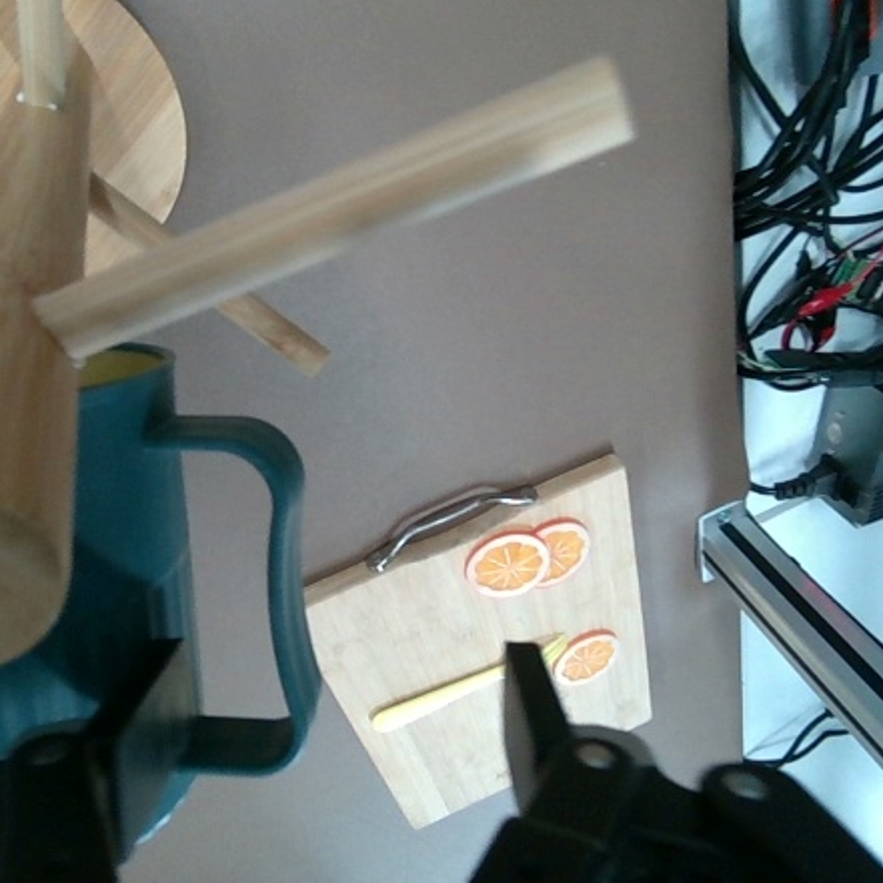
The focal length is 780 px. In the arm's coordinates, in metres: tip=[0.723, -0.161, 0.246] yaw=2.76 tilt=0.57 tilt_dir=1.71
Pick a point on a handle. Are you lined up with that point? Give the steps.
Handle: pixel (227, 743)
Going straight down, the gripper lands at: (337, 692)
Offset right in the picture ≈ -0.024 m
Offset up in the picture ≈ -0.007 m
Picture right, in the arm's axes = (cos(yaw), sin(yaw)) = (cos(2.76), sin(2.76)) = (-0.928, 0.372)
Picture up, in the arm's axes = (-sin(yaw), cos(yaw)) = (-0.372, -0.928)
Move = offset right × picture right + offset up × picture up = -0.024 × (-0.928, 0.372) + (-0.007) × (-0.372, -0.928) = (0.025, -0.002) m
Target = tip + move = (0.723, -0.161) + (0.025, -0.002) = (0.748, -0.163) m
Distance to move = √(0.025² + (-0.002)²) = 0.025 m
Lined up (within 0.02 m)? 0.025 ≥ 0.02, so no
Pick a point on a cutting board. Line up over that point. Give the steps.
Cutting board: pixel (405, 631)
Going straight down, the gripper lands at: (337, 692)
Offset right in the picture ≈ 0.096 m
Offset up in the picture ≈ -0.274 m (measured parallel to the ground, though from here the point appears above the landing spot)
Picture right, in the arm's axes = (cos(yaw), sin(yaw)) = (cos(2.76), sin(2.76)) = (-0.928, 0.372)
Picture up, in the arm's axes = (-sin(yaw), cos(yaw)) = (-0.372, -0.928)
Move = offset right × picture right + offset up × picture up = 0.096 × (-0.928, 0.372) + (-0.274) × (-0.372, -0.928) = (0.013, 0.290) m
Target = tip + move = (0.723, -0.161) + (0.013, 0.290) = (0.736, 0.129) m
Distance to move = √(0.013² + 0.290²) = 0.290 m
Lined up already (within 0.02 m)? 0.290 ≥ 0.02, so no
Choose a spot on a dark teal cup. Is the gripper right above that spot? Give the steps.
Dark teal cup: pixel (133, 581)
Going straight down, the gripper lands at: (337, 692)
Offset right in the picture ≈ -0.034 m
Offset up in the picture ≈ 0.038 m
Picture right, in the arm's axes = (cos(yaw), sin(yaw)) = (cos(2.76), sin(2.76)) = (-0.928, 0.372)
Picture up, in the arm's axes = (-sin(yaw), cos(yaw)) = (-0.372, -0.928)
Move = offset right × picture right + offset up × picture up = -0.034 × (-0.928, 0.372) + 0.038 × (-0.372, -0.928) = (0.017, -0.048) m
Target = tip + move = (0.723, -0.161) + (0.017, -0.048) = (0.740, -0.209) m
Distance to move = √(0.017² + (-0.048)²) = 0.051 m
Lined up (within 0.02 m)? 0.051 ≥ 0.02, so no
